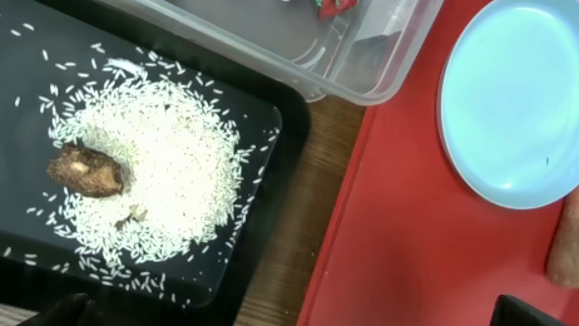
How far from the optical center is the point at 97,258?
28.3 cm

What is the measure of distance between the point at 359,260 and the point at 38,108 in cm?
25.9

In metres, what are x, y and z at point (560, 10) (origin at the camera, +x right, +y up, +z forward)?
(0.236, 0.132, 0.348)

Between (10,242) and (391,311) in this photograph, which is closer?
(10,242)

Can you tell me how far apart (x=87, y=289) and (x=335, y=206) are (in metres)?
0.191

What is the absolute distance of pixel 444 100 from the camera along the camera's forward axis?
1.084ft

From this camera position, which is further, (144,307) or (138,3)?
(144,307)

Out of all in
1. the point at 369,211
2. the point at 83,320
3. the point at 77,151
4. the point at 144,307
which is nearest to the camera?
the point at 83,320

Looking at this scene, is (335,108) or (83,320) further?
(335,108)

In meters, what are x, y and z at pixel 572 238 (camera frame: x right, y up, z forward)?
(0.260, -0.070, 0.364)

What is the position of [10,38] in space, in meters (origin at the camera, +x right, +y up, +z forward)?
(-0.174, 0.078, 0.256)

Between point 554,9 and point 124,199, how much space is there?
385 mm

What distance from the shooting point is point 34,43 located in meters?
0.260

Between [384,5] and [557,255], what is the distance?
0.936 ft

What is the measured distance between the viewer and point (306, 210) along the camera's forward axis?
1.057ft

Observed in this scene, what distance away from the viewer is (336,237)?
1.079ft

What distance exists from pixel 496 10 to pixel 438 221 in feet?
0.606

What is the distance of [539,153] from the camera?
363 mm

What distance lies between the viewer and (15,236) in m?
0.269

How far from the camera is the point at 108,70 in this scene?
0.890 ft

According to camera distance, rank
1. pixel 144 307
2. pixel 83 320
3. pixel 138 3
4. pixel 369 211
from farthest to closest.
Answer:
pixel 369 211 > pixel 144 307 > pixel 138 3 > pixel 83 320

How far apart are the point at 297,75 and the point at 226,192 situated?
0.125 m

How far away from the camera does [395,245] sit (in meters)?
0.344
